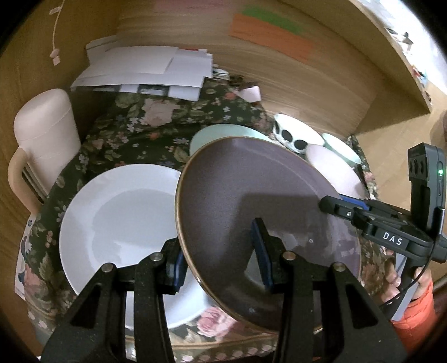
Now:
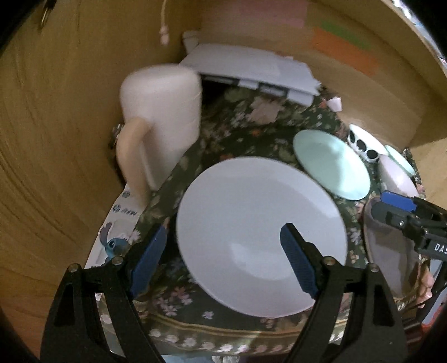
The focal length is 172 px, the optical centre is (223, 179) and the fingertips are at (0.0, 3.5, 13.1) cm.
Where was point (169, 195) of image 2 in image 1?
[50, 211]
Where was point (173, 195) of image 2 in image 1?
[54, 211]
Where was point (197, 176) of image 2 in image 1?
[80, 189]
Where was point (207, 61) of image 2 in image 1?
[95, 72]
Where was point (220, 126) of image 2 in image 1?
[117, 133]
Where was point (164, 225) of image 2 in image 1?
[48, 237]
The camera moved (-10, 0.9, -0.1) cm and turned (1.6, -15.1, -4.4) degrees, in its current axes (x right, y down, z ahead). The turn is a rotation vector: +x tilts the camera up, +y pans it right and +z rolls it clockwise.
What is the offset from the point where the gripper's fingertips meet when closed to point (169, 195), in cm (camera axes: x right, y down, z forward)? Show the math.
In image 1: (50, 211)
Lens distortion: too large to triangulate
Estimated depth ≈ 14.8 cm
Right of the camera ≈ -4.8 cm
Down from the camera ≈ 1.4 cm
From the fingertips = (right, down, depth) - fingertips = (-4.8, 1.4, 14.8) - (0.0, 3.5, 13.1) = (-4.8, -2.1, 1.7) cm
Would closing now pinch that exact spot? no
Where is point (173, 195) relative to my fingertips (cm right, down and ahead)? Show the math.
In image 1: (54, 211)
Lens distortion: too large to triangulate
Estimated depth ≈ 15.5 cm
Right of the camera ≈ -4.7 cm
Down from the camera ≈ 1.5 cm
From the fingertips = (right, down, depth) - fingertips = (-4.7, 1.5, 15.5) - (0.0, 3.5, 13.1) = (-4.7, -2.0, 2.4) cm
Would closing now pinch that exact spot? no
